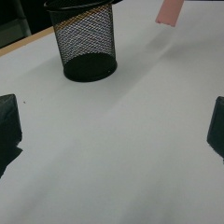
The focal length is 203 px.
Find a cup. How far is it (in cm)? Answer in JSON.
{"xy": [85, 41], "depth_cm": 25.5}
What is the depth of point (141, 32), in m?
0.415
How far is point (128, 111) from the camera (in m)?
0.229
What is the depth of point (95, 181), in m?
0.165
